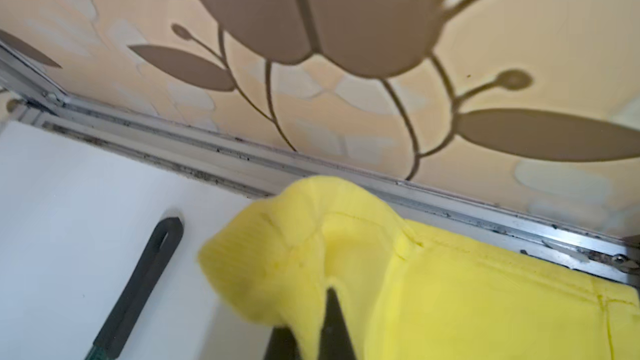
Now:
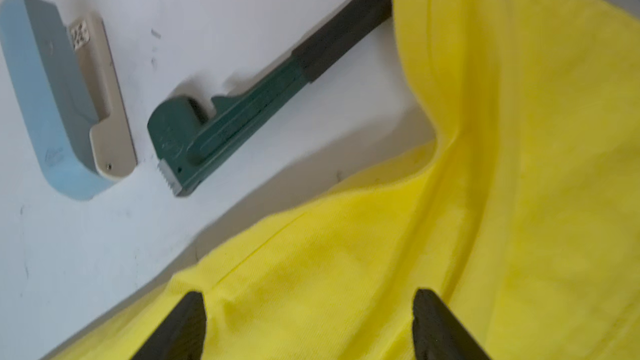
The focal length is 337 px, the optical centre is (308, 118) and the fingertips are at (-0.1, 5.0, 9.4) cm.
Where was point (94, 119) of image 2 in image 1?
out of view
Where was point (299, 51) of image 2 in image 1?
[99, 339]
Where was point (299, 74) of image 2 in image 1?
[104, 357]
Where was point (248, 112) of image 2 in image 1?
out of view
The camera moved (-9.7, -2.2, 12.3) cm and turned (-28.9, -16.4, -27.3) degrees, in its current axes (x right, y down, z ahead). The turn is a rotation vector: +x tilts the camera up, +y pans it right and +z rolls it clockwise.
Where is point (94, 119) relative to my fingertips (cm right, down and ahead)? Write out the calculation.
Match in image 1: out of view, so can't triangulate
Estimated depth ≈ 25.1 cm
Right of the camera = (x - centre x) × depth / focal length = (94 - 308) × 25.1 / 337 = -15.9 cm
Down from the camera = (y - centre y) × depth / focal length = (119 - 118) × 25.1 / 337 = 0.1 cm
Offset = (right, down, depth) - fingertips = (-15.9, 0.1, 25.1) - (-0.1, 5.0, 9.4) = (-15.8, -4.9, 15.7) cm
Is that point where the fingertips would close? no
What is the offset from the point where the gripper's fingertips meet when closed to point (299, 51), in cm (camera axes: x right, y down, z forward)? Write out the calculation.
Match in image 1: (99, 339)
Lens distortion: small
With the camera's turn undone = (99, 339) rotated by (28.9, 16.4, 27.3) degrees = (204, 65)
Disparity in x = 204 - 299 = -95 px
Pixels from centre = 204 - 308 = -104 px
Depth = (focal length × move right - pixels from centre × move ahead) / disparity = (337 × (-9.7) - (-104) × 12.3) / (-95) = (-3268.9 - (-1279.2)) / (-95) = -1989.7 / (-95) = 20.9 cm
Right of the camera ≈ -0.5 cm
Down from the camera ≈ -3.9 cm
Offset = (right, down, depth) - fingertips = (-0.5, -3.9, 20.9) - (-0.1, 5.0, 9.4) = (-0.4, -8.9, 11.5) cm
Is that point where the fingertips would close? no
